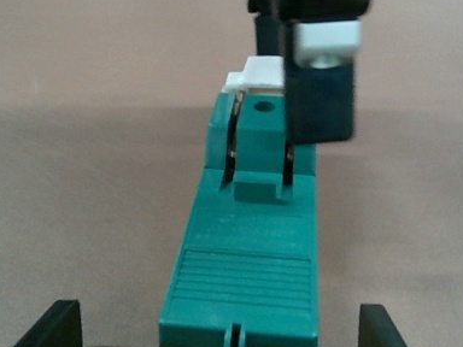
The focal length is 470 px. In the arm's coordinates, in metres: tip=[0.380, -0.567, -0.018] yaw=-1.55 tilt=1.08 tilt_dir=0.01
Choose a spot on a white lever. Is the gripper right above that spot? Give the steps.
White lever: pixel (253, 75)
Going straight down, the gripper lands at: (221, 329)
Gap right in the picture ≈ 0.012 m
Gap up in the picture ≈ 0.089 m
Picture right, in the arm's axes = (cos(yaw), sin(yaw)) = (cos(-1.55), sin(-1.55)) = (0.021, -1.000)
Picture up, in the arm's axes = (-sin(yaw), cos(yaw)) = (1.000, 0.021)
Move = gap right × picture right + gap up × picture up = 0.012 × (0.021, -1.000) + 0.089 × (1.000, 0.021) = (0.089, -0.010) m
Goal = tip + move = (0.380, -0.567) + (0.089, -0.010) = (0.469, -0.577) m
Length of the move = √(0.089² + (-0.010)²) = 0.090 m
Lined up (within 0.02 m)? 0.090 ≥ 0.02, so no
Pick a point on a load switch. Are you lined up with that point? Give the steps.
Load switch: pixel (248, 258)
Going straight down, the gripper lands at: (221, 329)
Gap right in the picture ≈ 0.010 m
Gap up in the picture ≈ -0.001 m
Picture right, in the arm's axes = (cos(yaw), sin(yaw)) = (cos(-1.55), sin(-1.55)) = (0.021, -1.000)
Picture up, in the arm's axes = (-sin(yaw), cos(yaw)) = (1.000, 0.021)
Move = gap right × picture right + gap up × picture up = 0.010 × (0.021, -1.000) + (-0.001) × (1.000, 0.021) = (-0.001, -0.010) m
Goal = tip + move = (0.380, -0.567) + (-0.001, -0.010) = (0.379, -0.577) m
Length of the move = √((-0.001)² + (-0.010)²) = 0.010 m
Lined up (within 0.02 m)? 0.010 < 0.02, so yes
